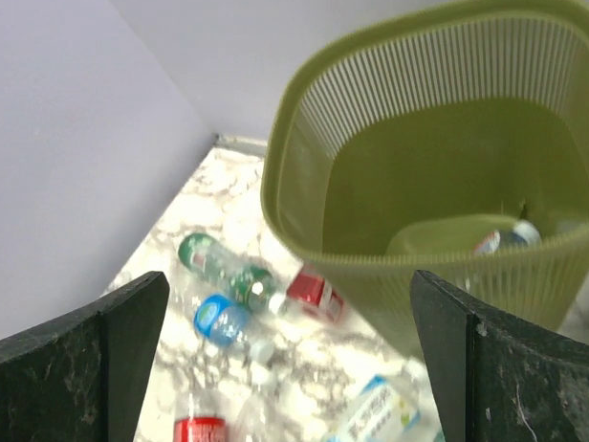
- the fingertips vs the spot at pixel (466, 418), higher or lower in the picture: Higher.
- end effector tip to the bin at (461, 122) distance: 36.7cm.
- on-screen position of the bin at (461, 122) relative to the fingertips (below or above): Above.
